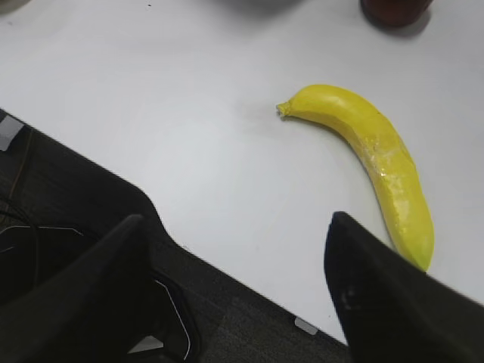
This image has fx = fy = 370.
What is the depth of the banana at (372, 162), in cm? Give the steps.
True size ~ 15.3 cm
Edges: (306, 87), (434, 232)
Size in the image = sqrt((434 - 306)**2 + (232 - 87)**2) = 193 px
Depth = focal length * true size / size in the image = 370 * 15.3 / 193 = 29.3 cm
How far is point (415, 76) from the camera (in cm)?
35.2
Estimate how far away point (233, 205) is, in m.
0.31
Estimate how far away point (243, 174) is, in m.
0.32
